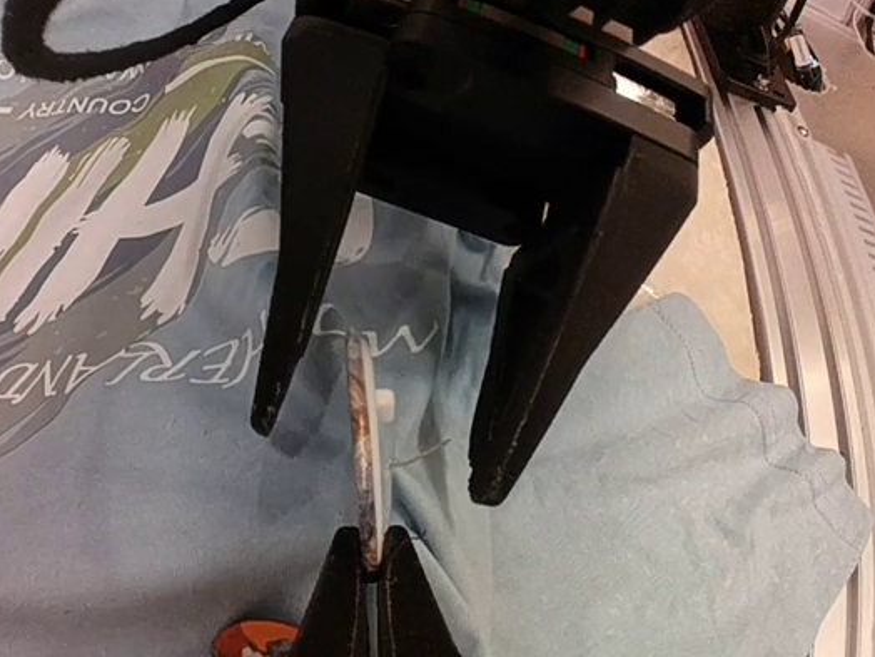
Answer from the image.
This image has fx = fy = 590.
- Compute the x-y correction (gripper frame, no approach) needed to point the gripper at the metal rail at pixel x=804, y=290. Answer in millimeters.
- Right 225 millimeters; down 34 millimeters
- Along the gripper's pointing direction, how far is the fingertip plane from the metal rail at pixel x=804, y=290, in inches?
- 5.8 inches
